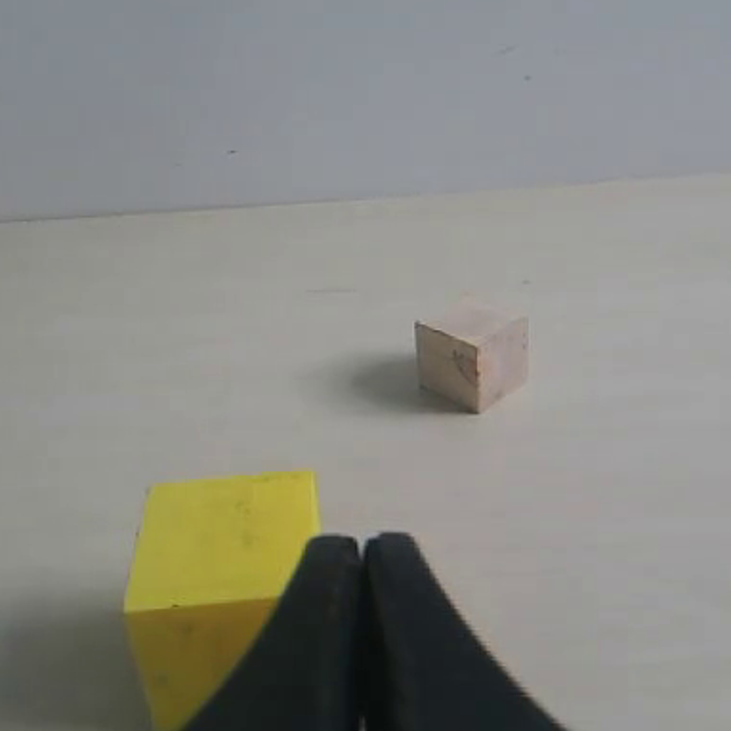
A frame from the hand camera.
> Is it a move to the right to line the TCP up with the yellow cube @ (216, 583)? Answer yes or no.
no
> If the end effector travels 0.19 m straight along where it's pointed, does it stop short of the yellow cube @ (216, 583)? Answer yes or no.
no
> how far to the tiny wood cube @ (474, 355) from the fingertips
Tell me briefly.
Around 0.326 m to the tiny wood cube @ (474, 355).
